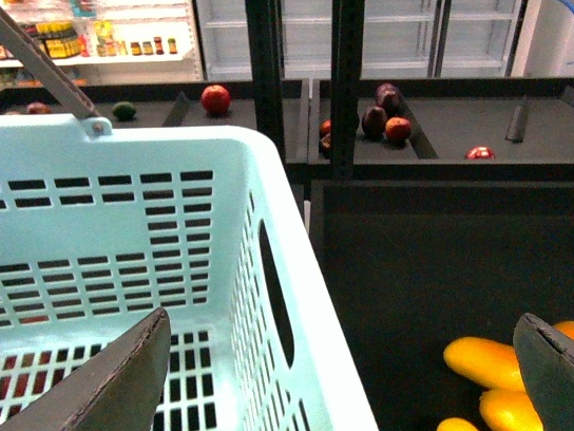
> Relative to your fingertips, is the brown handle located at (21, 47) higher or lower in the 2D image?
Higher.
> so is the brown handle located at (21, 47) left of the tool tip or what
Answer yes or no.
Yes.
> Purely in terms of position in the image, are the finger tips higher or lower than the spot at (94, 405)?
Higher.
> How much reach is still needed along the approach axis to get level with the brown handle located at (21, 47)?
201 millimetres.
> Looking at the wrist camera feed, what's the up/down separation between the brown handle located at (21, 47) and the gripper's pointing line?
Up: 40 millimetres.
